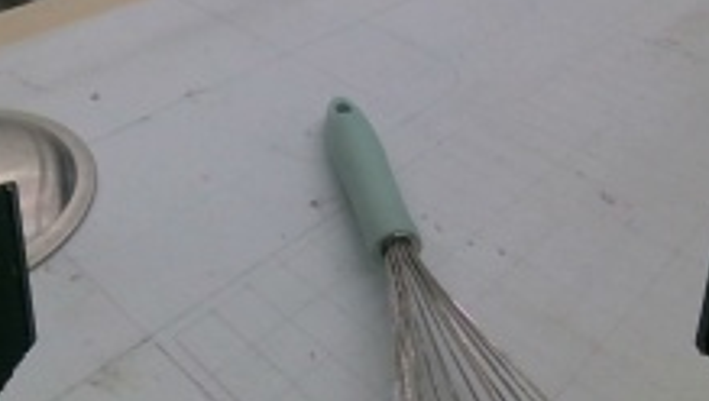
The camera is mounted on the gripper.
Tell me the distance between the camera and the spot at pixel [215, 85]. No need to be exact.

About 414 millimeters.

How far apart, point to point, are the spot at pixel [416, 37] and the spot at pixel [17, 63]? No need to be exact.

About 259 millimeters.

What depth does the camera see the spot at pixel [82, 224] at? No need to be exact.

About 314 millimeters.

Compute the depth of the spot at pixel [335, 140] in camera coordinates. No need to be exact.

About 354 millimeters.

Where along the depth axis is the spot at pixel [17, 63], counting from the camera? No need to be exact.

About 416 millimeters.

Is the spot at pixel [509, 347] less than 370 millimeters from the camera? Reply YES or NO.

YES.

